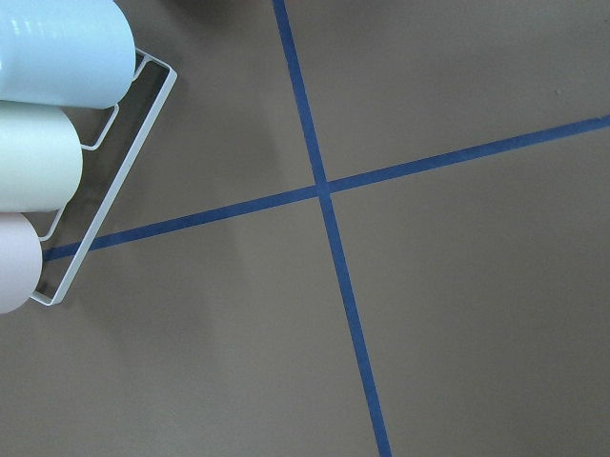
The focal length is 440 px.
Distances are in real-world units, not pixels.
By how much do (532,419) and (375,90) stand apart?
0.301 metres

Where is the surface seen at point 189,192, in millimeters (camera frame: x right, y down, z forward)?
(-99, -33, 379)

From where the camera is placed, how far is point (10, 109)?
0.260 meters

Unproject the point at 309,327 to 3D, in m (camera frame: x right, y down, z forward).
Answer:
(0.003, 0.081, 0.372)

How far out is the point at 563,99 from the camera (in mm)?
364

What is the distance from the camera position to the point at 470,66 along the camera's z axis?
1.207 ft

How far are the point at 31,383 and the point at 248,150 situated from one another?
0.906 feet

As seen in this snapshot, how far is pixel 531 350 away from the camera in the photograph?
1.191 ft

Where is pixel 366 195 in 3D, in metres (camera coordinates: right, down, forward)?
(0.051, -0.030, 0.371)

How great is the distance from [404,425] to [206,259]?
21.6 cm

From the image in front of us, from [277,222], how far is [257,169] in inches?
1.88

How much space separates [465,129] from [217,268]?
9.35 inches

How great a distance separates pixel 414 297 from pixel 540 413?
0.458 feet

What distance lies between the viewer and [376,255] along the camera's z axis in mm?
370

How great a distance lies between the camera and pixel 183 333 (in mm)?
378

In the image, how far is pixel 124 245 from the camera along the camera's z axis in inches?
15.00

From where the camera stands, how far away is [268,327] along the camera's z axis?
37.4 centimetres

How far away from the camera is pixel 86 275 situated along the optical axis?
1.255 feet
